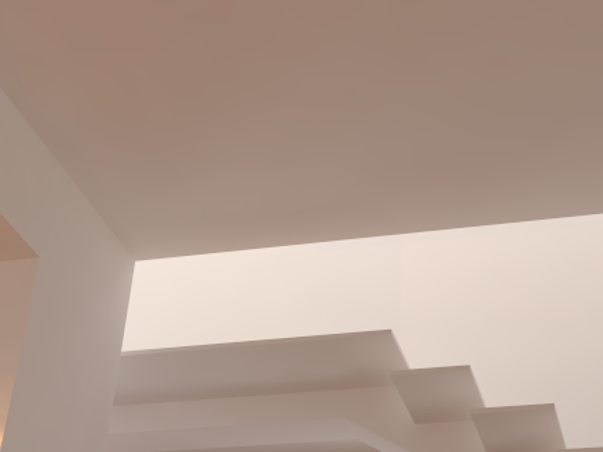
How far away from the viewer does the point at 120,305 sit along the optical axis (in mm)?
4884

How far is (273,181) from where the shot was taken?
14.8 ft

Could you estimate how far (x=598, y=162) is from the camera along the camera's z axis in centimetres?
428

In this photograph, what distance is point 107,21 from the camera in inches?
151

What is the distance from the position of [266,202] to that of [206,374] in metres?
0.85

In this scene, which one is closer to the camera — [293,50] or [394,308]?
[293,50]

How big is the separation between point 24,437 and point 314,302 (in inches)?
92.2

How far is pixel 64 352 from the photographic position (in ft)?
14.4

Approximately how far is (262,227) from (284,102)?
792 millimetres

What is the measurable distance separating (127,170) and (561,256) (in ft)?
7.77

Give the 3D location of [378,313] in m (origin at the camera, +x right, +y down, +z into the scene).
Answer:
(0.38, 0.43, 6.03)

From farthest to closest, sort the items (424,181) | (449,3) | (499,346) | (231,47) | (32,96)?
(499,346)
(424,181)
(32,96)
(231,47)
(449,3)

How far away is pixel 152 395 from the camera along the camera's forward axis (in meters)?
5.26

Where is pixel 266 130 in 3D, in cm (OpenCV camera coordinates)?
(-12, -33, 426)

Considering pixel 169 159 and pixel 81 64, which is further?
pixel 169 159

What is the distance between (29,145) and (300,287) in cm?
223

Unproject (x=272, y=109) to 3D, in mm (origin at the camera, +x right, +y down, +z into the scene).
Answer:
(-97, -392, 4156)

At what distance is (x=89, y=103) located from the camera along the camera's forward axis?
4.20 m

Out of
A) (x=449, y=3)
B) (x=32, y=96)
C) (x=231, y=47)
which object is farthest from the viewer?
(x=32, y=96)

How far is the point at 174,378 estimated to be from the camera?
5107 millimetres

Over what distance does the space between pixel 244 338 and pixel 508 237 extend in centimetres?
141

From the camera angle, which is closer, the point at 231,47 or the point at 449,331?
the point at 231,47

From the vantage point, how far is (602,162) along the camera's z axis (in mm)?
4285
